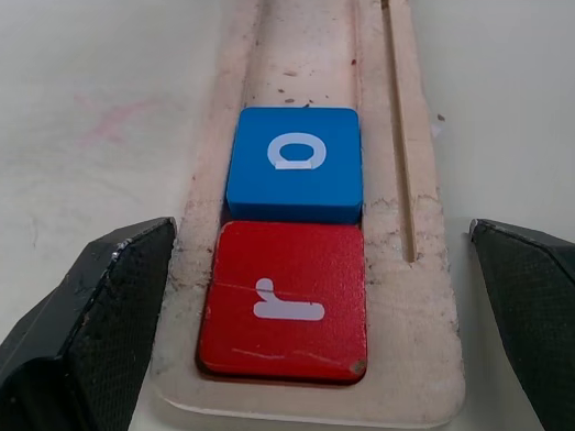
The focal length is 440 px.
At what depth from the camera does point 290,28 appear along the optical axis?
13.5cm

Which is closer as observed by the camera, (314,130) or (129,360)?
(129,360)

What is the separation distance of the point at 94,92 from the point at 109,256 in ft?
0.246

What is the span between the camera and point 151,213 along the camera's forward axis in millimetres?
107

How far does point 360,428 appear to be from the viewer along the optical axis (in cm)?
7.9

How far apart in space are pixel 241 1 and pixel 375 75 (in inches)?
2.14

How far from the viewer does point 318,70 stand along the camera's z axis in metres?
0.124

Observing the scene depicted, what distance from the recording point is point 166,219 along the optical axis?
0.099 m

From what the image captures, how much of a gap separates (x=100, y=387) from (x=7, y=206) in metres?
0.067

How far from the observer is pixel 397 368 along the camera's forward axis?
0.077 meters

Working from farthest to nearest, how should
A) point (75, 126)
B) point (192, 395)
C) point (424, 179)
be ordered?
point (75, 126) → point (424, 179) → point (192, 395)

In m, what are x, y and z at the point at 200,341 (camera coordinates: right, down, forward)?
(-0.016, 0.023, 0.078)

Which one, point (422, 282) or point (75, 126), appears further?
point (75, 126)

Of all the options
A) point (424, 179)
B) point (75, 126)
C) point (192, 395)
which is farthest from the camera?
point (75, 126)

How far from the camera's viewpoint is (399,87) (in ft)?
0.374

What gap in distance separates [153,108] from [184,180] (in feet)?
0.097

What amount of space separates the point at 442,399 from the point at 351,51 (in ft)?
0.319

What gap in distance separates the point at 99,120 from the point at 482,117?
0.349 ft

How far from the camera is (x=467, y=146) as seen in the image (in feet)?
0.356

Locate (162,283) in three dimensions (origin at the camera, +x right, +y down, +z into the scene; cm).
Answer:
(-2.7, 1.5, 9.4)

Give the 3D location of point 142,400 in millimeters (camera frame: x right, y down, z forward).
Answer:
(-27, 34, 80)

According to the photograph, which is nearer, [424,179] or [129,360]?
[129,360]

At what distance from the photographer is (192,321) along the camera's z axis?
0.082 metres
